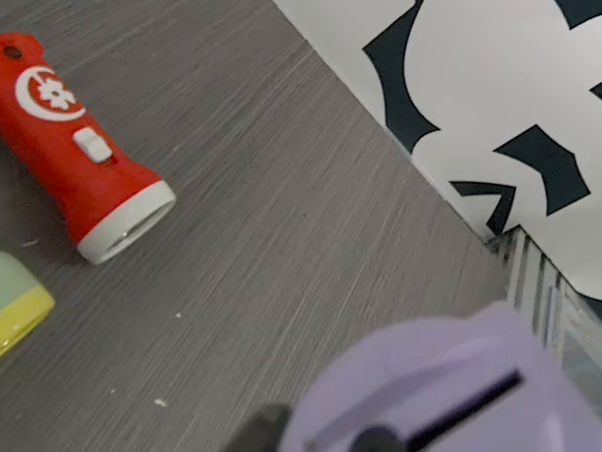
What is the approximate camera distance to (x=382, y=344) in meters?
0.09

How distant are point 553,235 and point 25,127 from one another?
0.52 metres

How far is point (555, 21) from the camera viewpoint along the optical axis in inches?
19.38

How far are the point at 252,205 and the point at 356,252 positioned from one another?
94 mm

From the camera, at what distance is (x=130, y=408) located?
34.5 cm

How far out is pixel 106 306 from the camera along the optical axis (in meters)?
0.36

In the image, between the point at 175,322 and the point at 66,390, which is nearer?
the point at 66,390

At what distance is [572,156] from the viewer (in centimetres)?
56.9

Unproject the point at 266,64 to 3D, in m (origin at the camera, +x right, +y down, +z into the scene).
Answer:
(-0.026, -0.126, 0.500)

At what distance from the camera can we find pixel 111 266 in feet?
1.19

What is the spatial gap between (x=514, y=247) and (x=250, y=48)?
350mm

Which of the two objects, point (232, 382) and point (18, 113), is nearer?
point (18, 113)

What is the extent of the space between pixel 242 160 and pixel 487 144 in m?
0.28

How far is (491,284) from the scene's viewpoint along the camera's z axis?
581mm

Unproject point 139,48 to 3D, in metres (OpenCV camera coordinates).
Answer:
(-0.104, -0.114, 0.428)

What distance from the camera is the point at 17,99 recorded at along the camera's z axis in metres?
0.33

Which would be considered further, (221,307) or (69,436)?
(221,307)

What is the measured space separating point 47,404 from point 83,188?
91mm

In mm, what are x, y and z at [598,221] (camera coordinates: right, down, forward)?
(325, 1, 601)

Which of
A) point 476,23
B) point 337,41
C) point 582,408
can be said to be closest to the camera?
point 582,408

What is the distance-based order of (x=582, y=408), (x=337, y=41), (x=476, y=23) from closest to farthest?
(x=582, y=408)
(x=476, y=23)
(x=337, y=41)

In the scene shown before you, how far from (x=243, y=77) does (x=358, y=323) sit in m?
0.20

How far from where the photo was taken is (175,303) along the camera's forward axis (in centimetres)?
37.8
